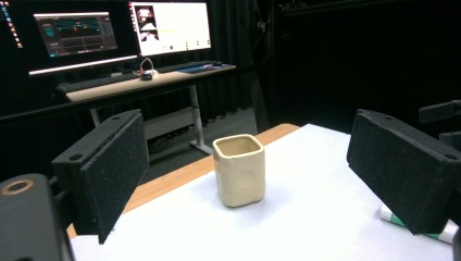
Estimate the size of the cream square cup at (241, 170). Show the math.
Actual size ≈ 12.9 cm
Endpoints: (237, 134), (245, 204)
Size in pixels = sqrt((245 - 237)^2 + (204 - 134)^2) = 70 px
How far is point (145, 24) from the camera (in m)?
1.59
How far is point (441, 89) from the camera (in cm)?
96.9
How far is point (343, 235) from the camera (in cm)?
35.5
